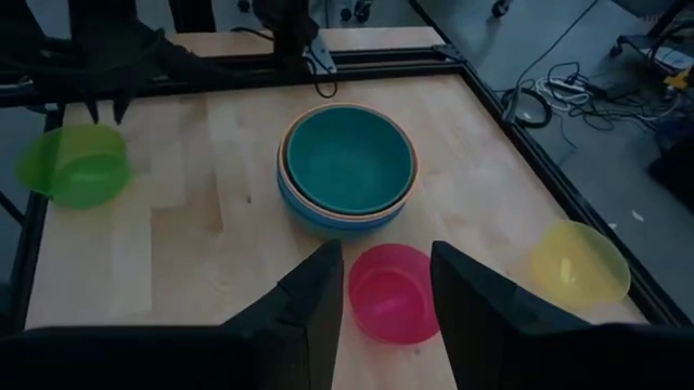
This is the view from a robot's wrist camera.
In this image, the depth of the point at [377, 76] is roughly 0.70 meters.
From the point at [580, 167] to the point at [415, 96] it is 1.50 meters.
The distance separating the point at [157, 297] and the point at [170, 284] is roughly 0.02 meters.
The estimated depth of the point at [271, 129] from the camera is 0.58 meters.
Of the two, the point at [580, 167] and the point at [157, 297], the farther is the point at [580, 167].
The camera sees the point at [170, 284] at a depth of 0.40 meters.
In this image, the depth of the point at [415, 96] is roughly 0.69 meters.
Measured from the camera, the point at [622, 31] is 2.79 meters away.
